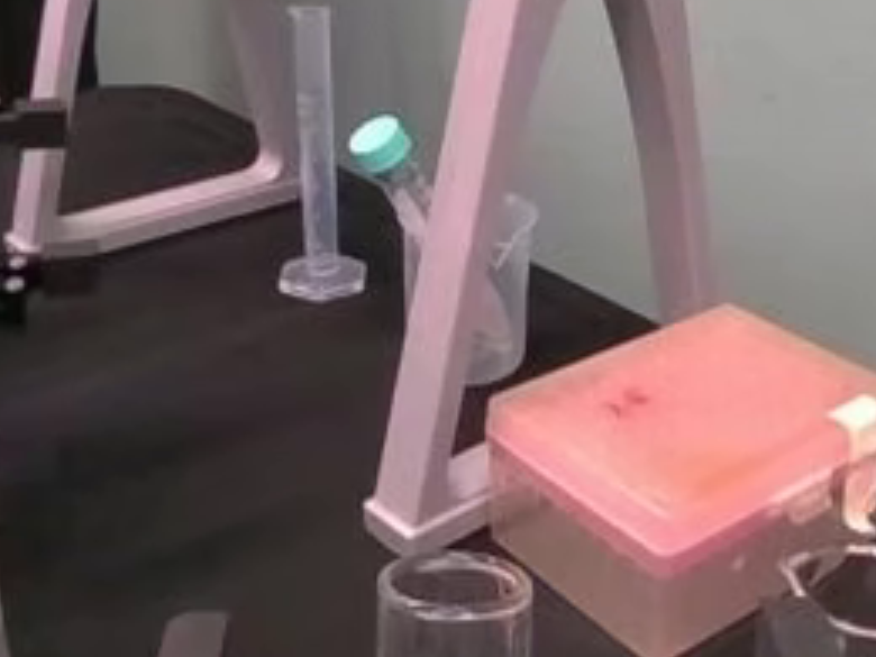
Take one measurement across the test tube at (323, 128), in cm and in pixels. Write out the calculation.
Actual size ≈ 13.6 cm
Endpoints: (323, 8), (323, 301)
Apparent size = 301 - 8 = 293 px
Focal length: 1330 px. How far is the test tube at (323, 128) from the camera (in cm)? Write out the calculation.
Distance from the camera = focal length * actual size / apparent size = 1330 * 13.6 / 293 = 61.7 cm
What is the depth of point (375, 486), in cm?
47.9
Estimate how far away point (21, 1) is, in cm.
98.3
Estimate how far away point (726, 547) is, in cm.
38.9
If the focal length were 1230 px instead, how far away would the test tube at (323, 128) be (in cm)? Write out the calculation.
Distance from the camera = focal length * actual size / apparent size = 1230 * 13.6 / 293 = 57.1 cm
